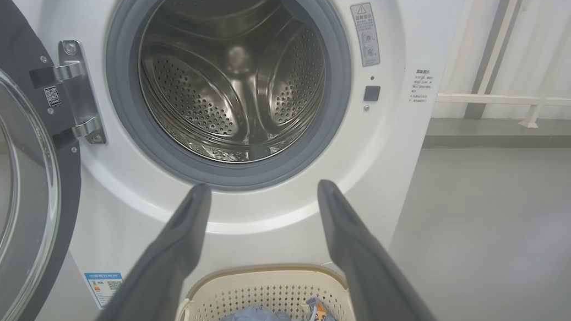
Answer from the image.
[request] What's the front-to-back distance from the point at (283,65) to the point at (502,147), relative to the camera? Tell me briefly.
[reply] 67.7 cm farther.
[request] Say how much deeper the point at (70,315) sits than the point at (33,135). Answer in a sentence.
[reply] The point at (70,315) is 28.2 cm farther back.
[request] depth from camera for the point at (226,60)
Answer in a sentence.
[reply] The depth is 61.7 cm.
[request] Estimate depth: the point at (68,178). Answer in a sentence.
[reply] It's about 30.3 cm away.
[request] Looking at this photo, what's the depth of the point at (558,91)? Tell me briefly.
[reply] Roughly 134.1 cm.
